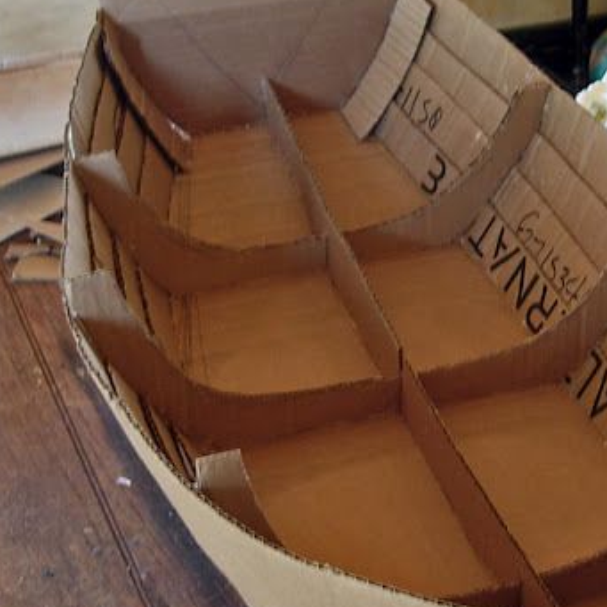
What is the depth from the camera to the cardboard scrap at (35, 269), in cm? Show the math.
Edges: (12, 269), (60, 269)
Physical size across the view ≈ 5.9 cm
Size in pixels = 60 − 12 = 48 px
Focal length ≈ 1460 px
Depth = focal length × physical size / size in pixels = 1460 × 5.9 / 48 = 179.5 cm
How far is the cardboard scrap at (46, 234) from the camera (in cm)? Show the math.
Edges: (29, 232), (63, 232)
Physical size across the view ≈ 4.4 cm
Size in pixels = 63 − 29 = 34 px
Depth = focal length × physical size / size in pixels = 1460 × 4.4 / 34 = 188.9 cm
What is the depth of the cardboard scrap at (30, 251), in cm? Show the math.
Edges: (4, 253), (54, 247)
Physical size across the view ≈ 6.3 cm
Size in pixels = √((54 − 4)² + (253 − 247)²) = 50 px
Depth = focal length × physical size / size in pixels = 1460 × 6.3 / 50 = 184.0 cm
